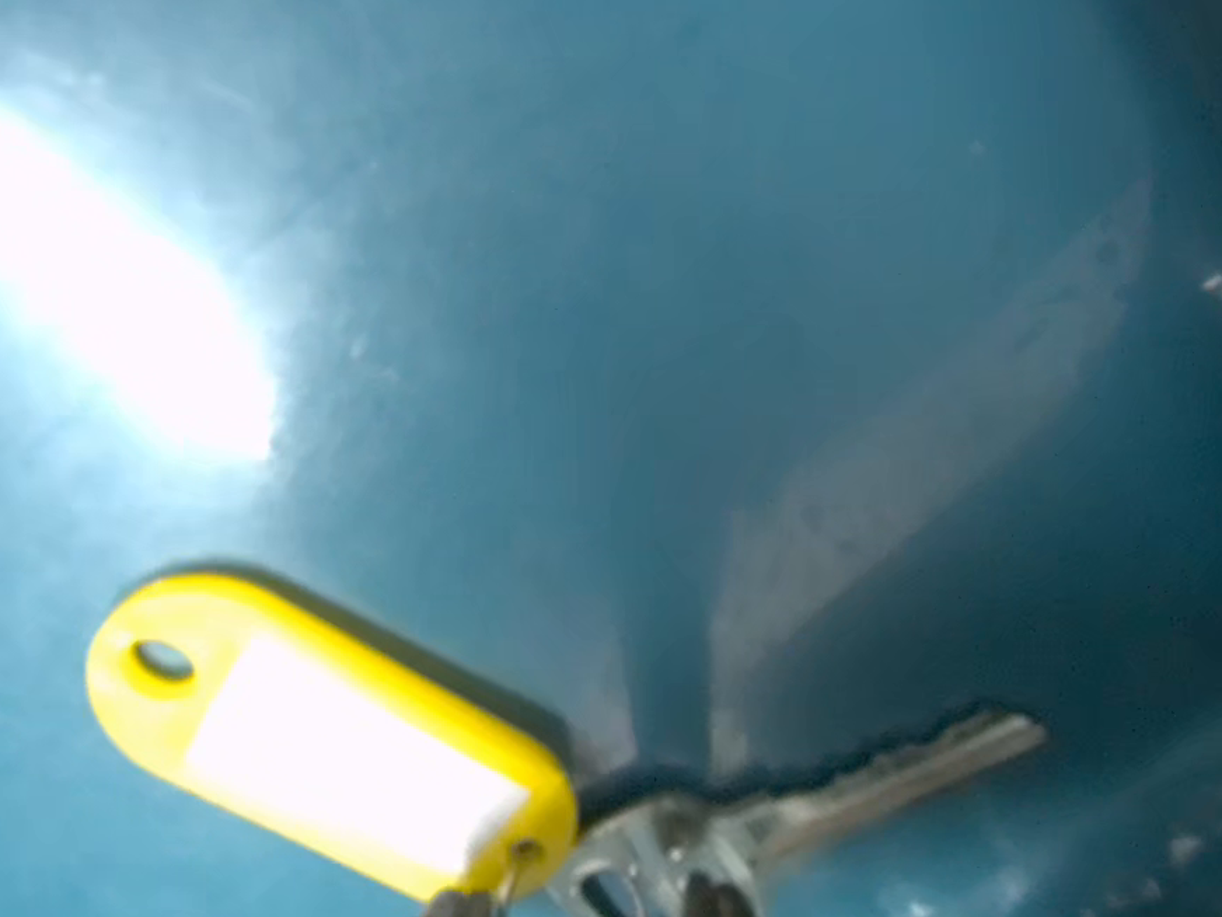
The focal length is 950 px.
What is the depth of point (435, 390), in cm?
7.6
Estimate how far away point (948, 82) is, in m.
0.067
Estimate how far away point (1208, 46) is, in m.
0.067
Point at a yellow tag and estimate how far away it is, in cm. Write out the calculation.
Location: (250, 704)
Edges: (101, 626), (561, 857)
Size in the image = √((561 - 101)² + (857 - 626)²) = 515 px
Actual size ≈ 4.9 cm
Distance = focal length × actual size / size in the image = 950 × 4.9 / 515 = 9.0 cm
